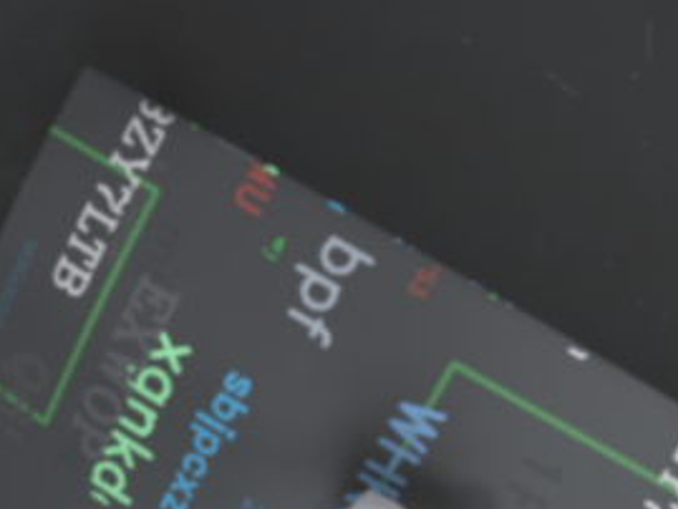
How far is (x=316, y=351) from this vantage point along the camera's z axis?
0.173m

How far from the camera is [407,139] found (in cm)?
20.7

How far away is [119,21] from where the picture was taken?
218 mm

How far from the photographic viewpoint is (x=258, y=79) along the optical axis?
0.697ft

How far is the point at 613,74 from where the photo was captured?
19.9 centimetres

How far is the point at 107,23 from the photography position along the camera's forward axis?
0.219m

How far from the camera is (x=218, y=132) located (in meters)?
0.214

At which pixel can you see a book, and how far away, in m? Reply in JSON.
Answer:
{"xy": [260, 409], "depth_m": 0.175}

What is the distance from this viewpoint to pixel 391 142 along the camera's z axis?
0.207 metres

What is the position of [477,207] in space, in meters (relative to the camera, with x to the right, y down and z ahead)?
(0.037, -0.013, 0.204)
